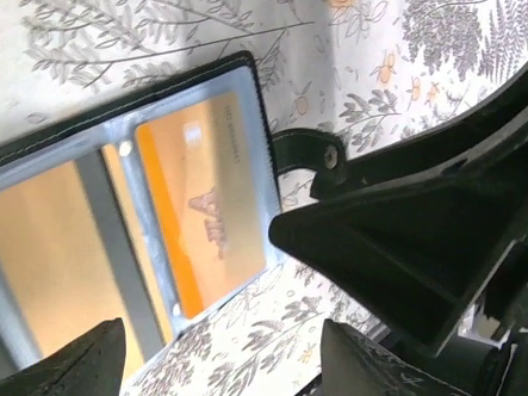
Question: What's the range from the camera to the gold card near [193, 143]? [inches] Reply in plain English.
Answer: The gold card near [193, 143] sits 8.1 in from the camera.

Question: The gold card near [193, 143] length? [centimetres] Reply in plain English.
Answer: The real-world length of the gold card near [193, 143] comes to approximately 8.5 cm.

